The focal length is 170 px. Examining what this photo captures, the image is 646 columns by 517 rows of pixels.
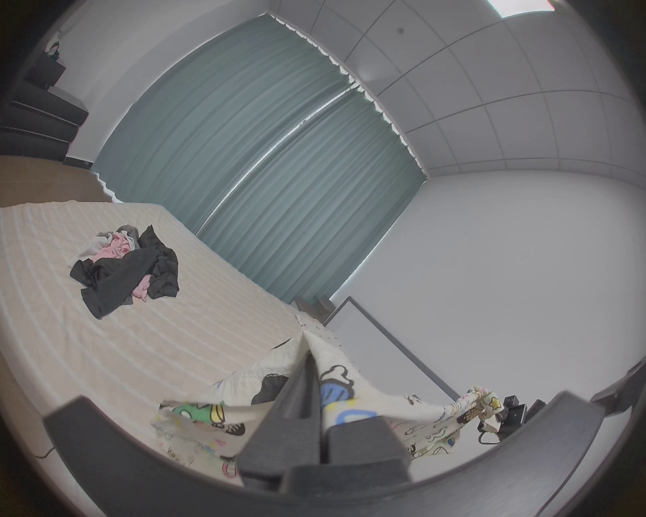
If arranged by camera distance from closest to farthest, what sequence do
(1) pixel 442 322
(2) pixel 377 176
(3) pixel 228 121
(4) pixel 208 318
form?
(4) pixel 208 318 < (1) pixel 442 322 < (3) pixel 228 121 < (2) pixel 377 176

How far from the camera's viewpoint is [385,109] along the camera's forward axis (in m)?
1.726

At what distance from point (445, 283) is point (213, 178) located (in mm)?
2234

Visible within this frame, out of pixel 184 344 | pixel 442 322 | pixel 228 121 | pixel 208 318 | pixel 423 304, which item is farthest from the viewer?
pixel 228 121

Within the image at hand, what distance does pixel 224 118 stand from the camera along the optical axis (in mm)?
1297

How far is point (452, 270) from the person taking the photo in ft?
3.828

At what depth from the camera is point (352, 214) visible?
198.5 cm

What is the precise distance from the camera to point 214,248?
1.594m

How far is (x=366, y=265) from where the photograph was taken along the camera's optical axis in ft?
6.688

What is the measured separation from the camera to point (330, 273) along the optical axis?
209.5 centimetres

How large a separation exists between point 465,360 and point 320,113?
8.120 feet

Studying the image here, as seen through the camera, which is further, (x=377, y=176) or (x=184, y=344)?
(x=377, y=176)

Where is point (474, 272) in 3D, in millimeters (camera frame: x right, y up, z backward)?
(1107, -105, -1008)

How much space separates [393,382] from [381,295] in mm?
792

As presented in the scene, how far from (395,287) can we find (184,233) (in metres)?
1.835

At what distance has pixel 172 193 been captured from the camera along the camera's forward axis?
1324mm

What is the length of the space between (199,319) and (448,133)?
8.743 feet

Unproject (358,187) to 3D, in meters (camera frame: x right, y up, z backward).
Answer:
(0.435, 0.826, -1.926)

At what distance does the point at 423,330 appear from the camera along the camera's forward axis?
1050 millimetres

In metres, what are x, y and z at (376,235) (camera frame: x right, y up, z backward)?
(0.702, 0.287, -2.153)

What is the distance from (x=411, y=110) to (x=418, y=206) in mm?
1191

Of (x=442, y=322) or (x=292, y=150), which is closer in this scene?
(x=442, y=322)

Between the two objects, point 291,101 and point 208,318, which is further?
point 291,101
